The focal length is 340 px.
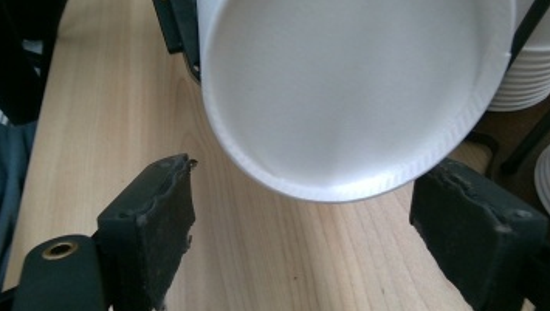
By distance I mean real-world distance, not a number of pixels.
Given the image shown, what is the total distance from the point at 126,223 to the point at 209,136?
18.6 cm

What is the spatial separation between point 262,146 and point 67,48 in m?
0.34

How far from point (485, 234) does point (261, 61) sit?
0.06 m

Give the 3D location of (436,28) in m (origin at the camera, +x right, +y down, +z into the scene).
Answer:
(0.029, -0.023, 0.061)

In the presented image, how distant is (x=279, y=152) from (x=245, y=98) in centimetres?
1.7

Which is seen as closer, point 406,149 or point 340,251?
point 406,149

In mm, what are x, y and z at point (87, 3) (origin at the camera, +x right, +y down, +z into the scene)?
(-207, -168, 370)

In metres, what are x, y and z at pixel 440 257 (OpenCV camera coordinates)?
(0.043, 0.026, 0.086)

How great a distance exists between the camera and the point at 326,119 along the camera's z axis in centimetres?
8.3

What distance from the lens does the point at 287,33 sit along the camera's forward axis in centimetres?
7.2

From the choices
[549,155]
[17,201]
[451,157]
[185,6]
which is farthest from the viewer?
[17,201]

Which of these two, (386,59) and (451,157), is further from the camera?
(451,157)

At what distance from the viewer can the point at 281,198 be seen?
214 mm

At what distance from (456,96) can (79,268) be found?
0.257 ft

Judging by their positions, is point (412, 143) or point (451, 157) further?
point (451, 157)

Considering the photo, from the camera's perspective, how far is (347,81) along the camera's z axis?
0.257 feet

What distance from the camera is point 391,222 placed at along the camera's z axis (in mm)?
195

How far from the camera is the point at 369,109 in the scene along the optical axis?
0.08 m

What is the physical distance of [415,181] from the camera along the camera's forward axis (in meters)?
0.10

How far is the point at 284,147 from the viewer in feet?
0.28

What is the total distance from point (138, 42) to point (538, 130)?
317mm

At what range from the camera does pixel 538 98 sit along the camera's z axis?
0.20 meters

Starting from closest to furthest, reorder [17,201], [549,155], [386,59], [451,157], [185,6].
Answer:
1. [386,59]
2. [185,6]
3. [549,155]
4. [451,157]
5. [17,201]
